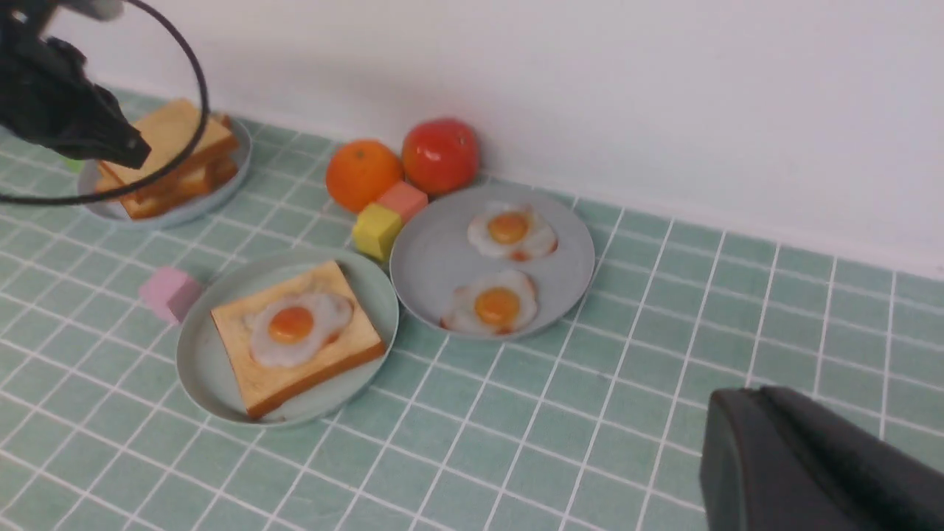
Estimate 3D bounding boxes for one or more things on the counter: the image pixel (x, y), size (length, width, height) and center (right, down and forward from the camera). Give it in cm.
1. gray plate: [205, 372]; [18.2, 17.7, 1.7]; [-15.9, 5.6, 59.3] cm
2. pink cube: [169, 293]; [3.9, 3.7, 3.6]; [-27.1, 3.0, 61.8] cm
3. yellow cube: [376, 228]; [3.9, 3.8, 3.6]; [-8.9, -2.8, 64.9] cm
4. gray plate: [432, 257]; [18.4, 16.5, 1.5]; [2.1, -1.0, 63.3] cm

